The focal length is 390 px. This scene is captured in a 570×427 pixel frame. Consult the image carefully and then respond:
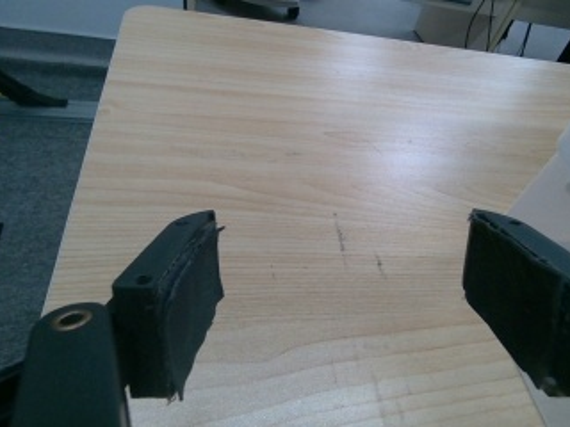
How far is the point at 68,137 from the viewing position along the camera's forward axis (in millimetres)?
1077

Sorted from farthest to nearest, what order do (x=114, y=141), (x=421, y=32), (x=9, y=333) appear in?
(x=421, y=32), (x=9, y=333), (x=114, y=141)

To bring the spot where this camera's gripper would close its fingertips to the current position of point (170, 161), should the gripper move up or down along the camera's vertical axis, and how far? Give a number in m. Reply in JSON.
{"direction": "up", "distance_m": 0.041}

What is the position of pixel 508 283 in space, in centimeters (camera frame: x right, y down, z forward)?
(4.9, 1.5, 8.2)

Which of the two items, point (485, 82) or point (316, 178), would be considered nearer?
point (316, 178)

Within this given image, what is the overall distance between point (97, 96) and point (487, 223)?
133.6cm

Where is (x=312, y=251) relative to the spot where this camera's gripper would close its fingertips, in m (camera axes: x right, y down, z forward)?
(0.001, 0.015, 0.110)

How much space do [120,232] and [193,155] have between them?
73mm

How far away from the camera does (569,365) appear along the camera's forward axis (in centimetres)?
6.8

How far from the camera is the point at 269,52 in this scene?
362mm

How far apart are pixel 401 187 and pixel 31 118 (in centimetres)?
116.7

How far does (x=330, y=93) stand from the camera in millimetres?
337

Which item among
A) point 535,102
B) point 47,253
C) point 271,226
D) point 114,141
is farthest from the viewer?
point 47,253

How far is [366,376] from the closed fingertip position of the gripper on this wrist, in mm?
100

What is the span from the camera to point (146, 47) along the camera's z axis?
33.0cm

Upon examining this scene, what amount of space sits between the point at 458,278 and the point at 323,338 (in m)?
0.10

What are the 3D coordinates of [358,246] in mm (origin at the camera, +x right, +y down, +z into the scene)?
(45, 20, 232)

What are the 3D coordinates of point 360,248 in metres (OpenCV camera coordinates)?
(0.046, 0.021, 0.231)

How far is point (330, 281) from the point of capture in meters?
0.21

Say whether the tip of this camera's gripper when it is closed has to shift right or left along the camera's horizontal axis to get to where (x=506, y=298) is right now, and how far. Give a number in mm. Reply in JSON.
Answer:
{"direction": "right", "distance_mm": 34}

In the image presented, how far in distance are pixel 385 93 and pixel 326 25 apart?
1.66 metres

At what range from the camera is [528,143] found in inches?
13.54

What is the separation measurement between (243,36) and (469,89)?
0.774 feet

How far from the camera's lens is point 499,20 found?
1464 millimetres

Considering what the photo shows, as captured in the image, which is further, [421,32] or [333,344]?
[421,32]

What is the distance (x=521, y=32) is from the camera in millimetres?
1704
